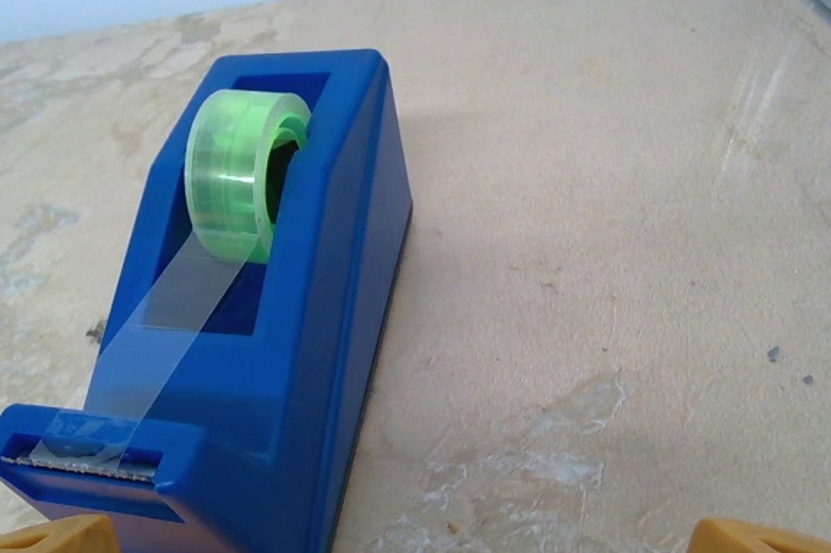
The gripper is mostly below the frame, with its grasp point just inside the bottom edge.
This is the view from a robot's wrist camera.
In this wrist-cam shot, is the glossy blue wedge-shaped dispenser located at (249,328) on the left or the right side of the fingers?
Left

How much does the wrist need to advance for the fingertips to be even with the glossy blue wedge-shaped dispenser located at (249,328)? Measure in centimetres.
5.0 cm

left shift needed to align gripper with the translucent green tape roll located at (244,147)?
Yes

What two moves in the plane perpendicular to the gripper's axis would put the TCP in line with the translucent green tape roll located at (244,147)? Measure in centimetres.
3.7 cm left; 5.3 cm up

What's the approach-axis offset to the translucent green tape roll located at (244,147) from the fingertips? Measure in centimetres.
7.0 cm

